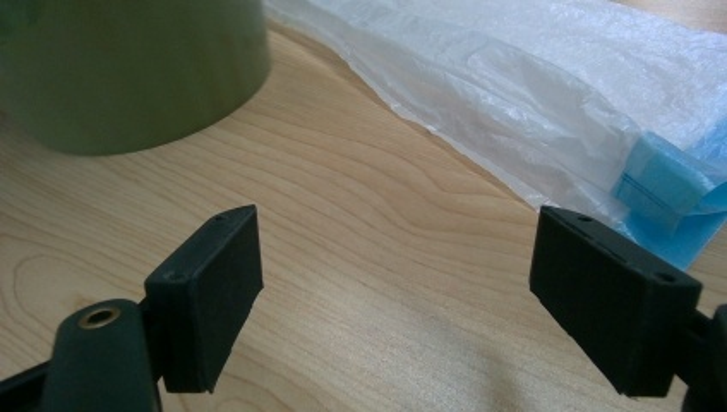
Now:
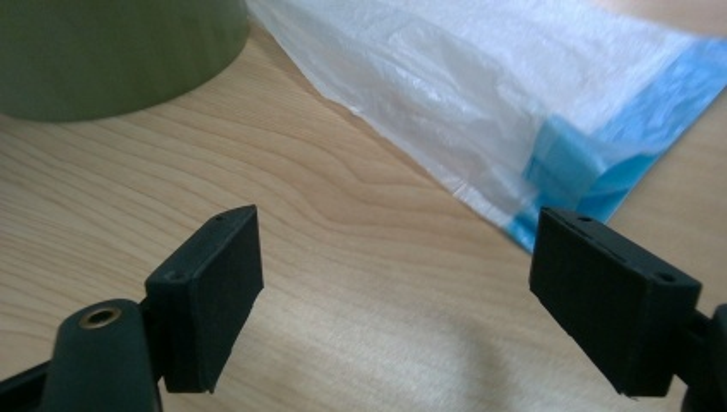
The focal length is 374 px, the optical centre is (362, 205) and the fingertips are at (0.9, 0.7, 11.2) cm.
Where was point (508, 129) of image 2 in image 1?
[594, 147]
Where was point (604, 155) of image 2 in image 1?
[709, 173]
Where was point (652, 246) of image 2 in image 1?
out of view
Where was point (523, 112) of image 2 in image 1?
[613, 130]
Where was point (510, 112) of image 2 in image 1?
[597, 130]
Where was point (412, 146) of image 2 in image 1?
[492, 163]
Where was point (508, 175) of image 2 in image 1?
[596, 193]
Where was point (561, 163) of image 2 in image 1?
[659, 181]
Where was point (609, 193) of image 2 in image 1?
[710, 213]
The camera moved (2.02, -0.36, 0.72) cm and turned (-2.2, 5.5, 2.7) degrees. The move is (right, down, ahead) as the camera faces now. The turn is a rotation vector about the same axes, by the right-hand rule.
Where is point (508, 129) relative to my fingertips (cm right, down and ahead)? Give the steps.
In image 1: (594, 147)
Lens distortion: small
Without the rotation = (594, 147) rotated by (2.2, -5.5, -2.7) degrees = (545, 126)
Disparity in x = 545 - 508 = 37 px
Pixels from centre = 545 - 362 = 183 px
Depth = (focal length * move right - pixels from centre * move ahead) / disparity = (374 * 2.02 - 183 * 0.72) / 37 = (755.48 - 131.76) / 37 = 623.72 / 37 = 16.9 cm
Right of the camera = (x - centre x) * depth / focal length = (508 - 362) * 16.9 / 374 = 6.6 cm
Down from the camera = (y - centre y) * depth / focal length = (129 - 205) * 16.9 / 374 = -3.4 cm
Offset = (right, down, depth) - fingertips = (6.6, -3.4, 16.9) - (0.9, 0.7, 11.2) = (5.7, -4.1, 5.7) cm
Between the fingers? no
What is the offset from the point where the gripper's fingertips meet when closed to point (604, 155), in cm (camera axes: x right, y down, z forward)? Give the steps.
In image 1: (709, 173)
Lens distortion: small
Without the rotation = (709, 173) rotated by (2.2, -5.5, -2.7) degrees = (647, 147)
Disparity in x = 647 - 604 = 43 px
Pixels from centre = 647 - 362 = 285 px
Depth = (focal length * move right - pixels from centre * move ahead) / disparity = (374 * 2.02 - 285 * 0.72) / 43 = (755.48 - 205.2) / 43 = 550.28 / 43 = 12.8 cm
Right of the camera = (x - centre x) * depth / focal length = (604 - 362) * 12.8 / 374 = 8.3 cm
Down from the camera = (y - centre y) * depth / focal length = (155 - 205) * 12.8 / 374 = -1.7 cm
Offset = (right, down, depth) - fingertips = (8.3, -1.7, 12.8) - (0.9, 0.7, 11.2) = (7.4, -2.4, 1.6) cm
Between the fingers? no
